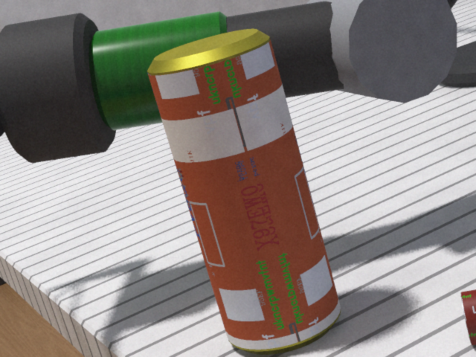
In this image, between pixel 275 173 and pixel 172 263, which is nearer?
pixel 275 173

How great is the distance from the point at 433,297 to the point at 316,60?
123 millimetres

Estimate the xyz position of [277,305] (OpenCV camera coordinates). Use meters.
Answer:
(0.017, 0.053, 0.393)

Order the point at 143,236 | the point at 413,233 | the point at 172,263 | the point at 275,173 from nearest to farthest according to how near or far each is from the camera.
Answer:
the point at 275,173, the point at 413,233, the point at 172,263, the point at 143,236

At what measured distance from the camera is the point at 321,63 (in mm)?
445

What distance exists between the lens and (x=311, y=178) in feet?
2.097

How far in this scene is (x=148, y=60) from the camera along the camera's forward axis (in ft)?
1.463

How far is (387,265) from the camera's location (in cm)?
46.3

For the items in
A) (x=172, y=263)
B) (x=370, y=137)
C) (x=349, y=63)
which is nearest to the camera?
(x=349, y=63)

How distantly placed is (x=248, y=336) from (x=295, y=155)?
0.265 ft

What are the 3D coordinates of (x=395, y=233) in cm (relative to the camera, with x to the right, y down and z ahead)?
(8.4, 2.9, 50.1)

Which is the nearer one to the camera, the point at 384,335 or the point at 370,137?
the point at 384,335

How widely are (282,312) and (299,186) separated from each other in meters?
0.053

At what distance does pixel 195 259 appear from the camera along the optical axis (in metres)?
0.547

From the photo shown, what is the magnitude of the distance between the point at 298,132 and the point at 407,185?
0.215m

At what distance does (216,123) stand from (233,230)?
0.150ft

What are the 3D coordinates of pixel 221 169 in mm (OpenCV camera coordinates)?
(-7, -3, 377)

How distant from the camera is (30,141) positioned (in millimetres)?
452

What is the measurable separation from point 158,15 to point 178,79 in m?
3.611

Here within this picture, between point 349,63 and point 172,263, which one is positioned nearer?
point 349,63

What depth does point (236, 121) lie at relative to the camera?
0.372 m

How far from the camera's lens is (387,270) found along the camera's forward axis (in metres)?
0.457

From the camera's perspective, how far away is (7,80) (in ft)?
1.446
